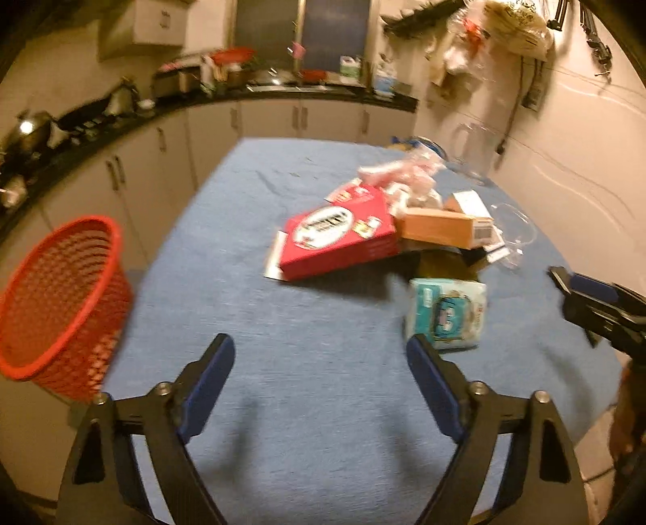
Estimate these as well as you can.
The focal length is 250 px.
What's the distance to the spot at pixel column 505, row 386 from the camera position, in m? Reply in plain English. The spot at pixel column 505, row 386 is at a depth of 0.158 m.
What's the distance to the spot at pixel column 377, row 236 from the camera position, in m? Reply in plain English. The spot at pixel column 377, row 236 is at a depth of 0.184 m.
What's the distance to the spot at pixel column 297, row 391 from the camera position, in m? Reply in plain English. The spot at pixel column 297, row 391 is at a depth of 0.156 m.
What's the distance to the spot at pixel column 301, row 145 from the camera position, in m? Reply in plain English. The spot at pixel column 301, row 145 is at a depth of 0.531 m.
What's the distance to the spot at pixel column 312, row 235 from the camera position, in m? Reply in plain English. The spot at pixel column 312, row 235 is at a depth of 0.223 m.
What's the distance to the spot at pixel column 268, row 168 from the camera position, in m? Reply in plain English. The spot at pixel column 268, row 168 is at a depth of 0.417 m.
